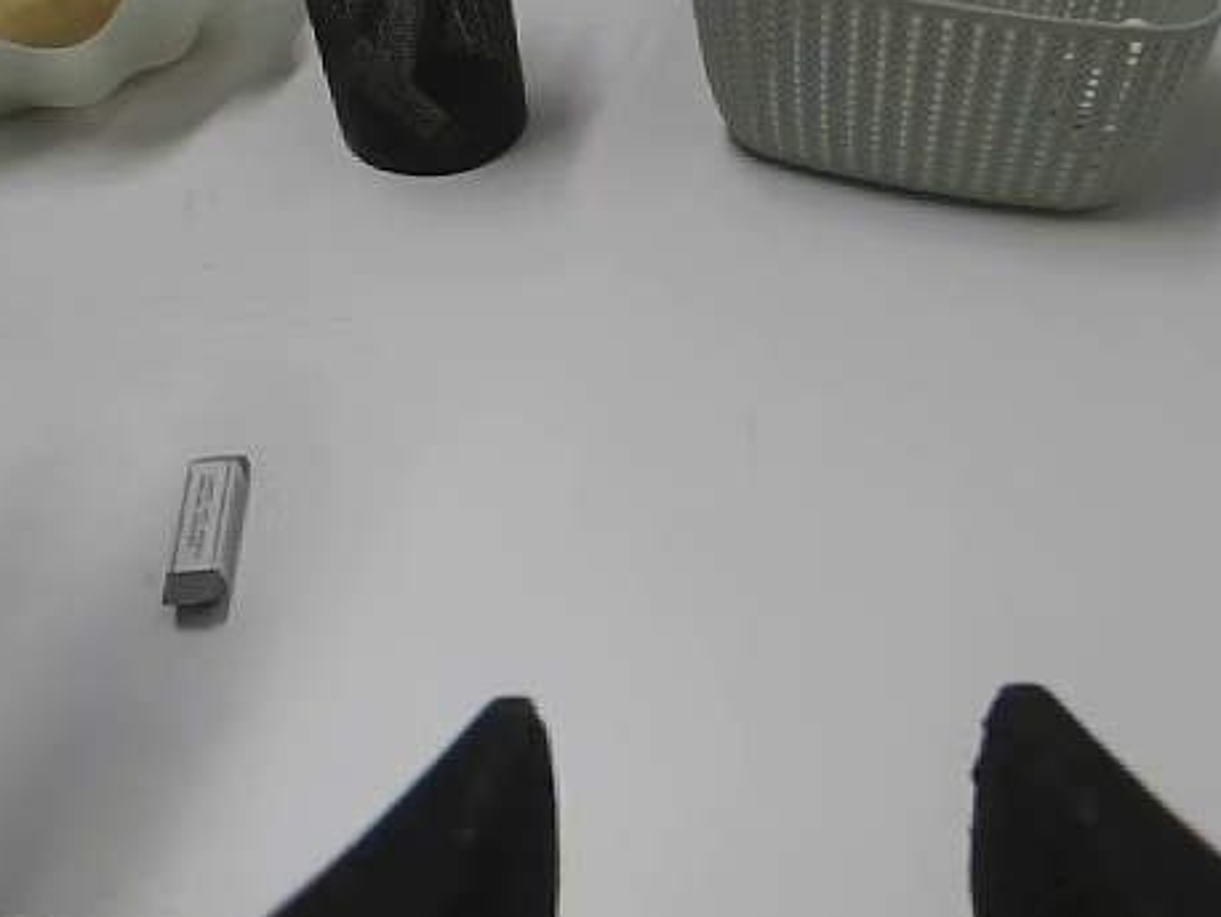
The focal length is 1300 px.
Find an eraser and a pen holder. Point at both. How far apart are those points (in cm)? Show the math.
Eraser: pixel (206, 534), depth ≈ 39.6 cm
Pen holder: pixel (411, 54), depth ≈ 48.5 cm
Gap across the image ≈ 18.0 cm
Depth gap = 48.5 − 39.6 = 8.9 cm
Distance = √(gap across the image² + depth gap²) = √(18.0² + 8.9²) = 20.1 cm
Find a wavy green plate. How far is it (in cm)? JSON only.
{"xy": [113, 54], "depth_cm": 51.8}
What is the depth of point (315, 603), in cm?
39.4
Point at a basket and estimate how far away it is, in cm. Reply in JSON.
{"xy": [953, 70], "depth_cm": 46.6}
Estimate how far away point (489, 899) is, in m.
0.095
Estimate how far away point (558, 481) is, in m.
0.426
